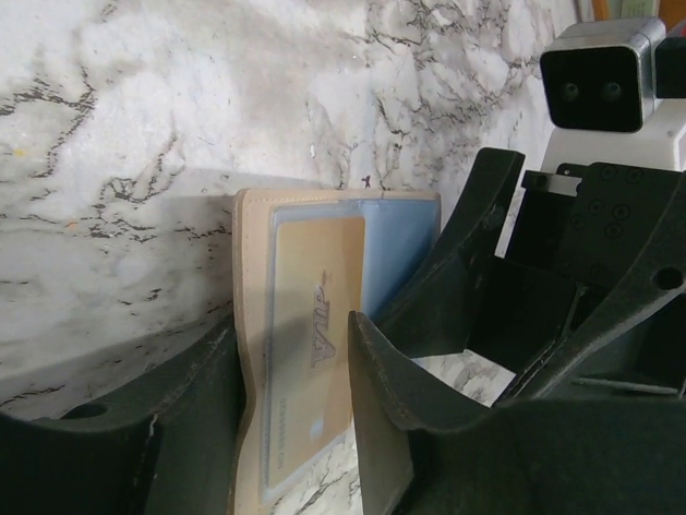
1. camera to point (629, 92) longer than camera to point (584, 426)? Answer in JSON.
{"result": true}
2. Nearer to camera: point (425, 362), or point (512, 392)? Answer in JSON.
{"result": "point (512, 392)"}
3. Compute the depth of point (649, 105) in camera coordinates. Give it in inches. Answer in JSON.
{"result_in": 8.0}
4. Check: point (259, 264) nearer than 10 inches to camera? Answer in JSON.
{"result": true}
